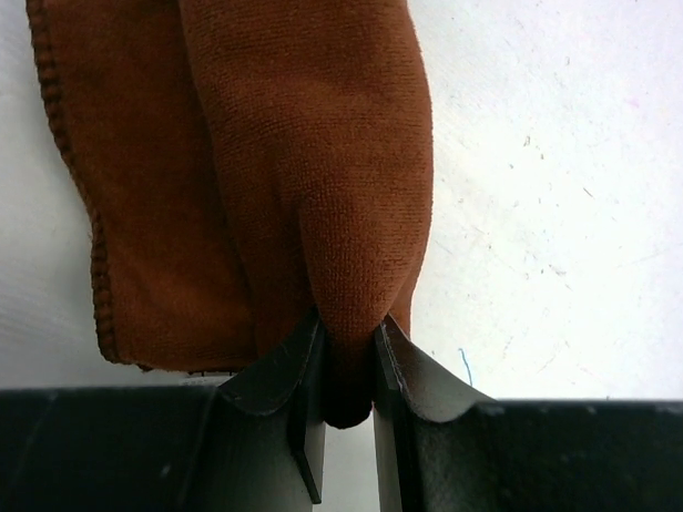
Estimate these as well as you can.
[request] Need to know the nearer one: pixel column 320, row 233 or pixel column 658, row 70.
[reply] pixel column 320, row 233
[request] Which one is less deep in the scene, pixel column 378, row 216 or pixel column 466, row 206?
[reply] pixel column 378, row 216
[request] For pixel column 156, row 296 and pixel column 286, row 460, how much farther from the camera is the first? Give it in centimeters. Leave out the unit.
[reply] 8.3
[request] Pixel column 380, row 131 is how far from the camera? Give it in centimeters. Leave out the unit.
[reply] 13.3
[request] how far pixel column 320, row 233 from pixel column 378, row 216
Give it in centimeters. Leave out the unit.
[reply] 1.7
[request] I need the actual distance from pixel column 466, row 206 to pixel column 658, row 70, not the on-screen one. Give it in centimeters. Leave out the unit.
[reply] 21.3
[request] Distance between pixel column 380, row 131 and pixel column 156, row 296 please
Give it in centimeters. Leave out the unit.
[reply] 9.4
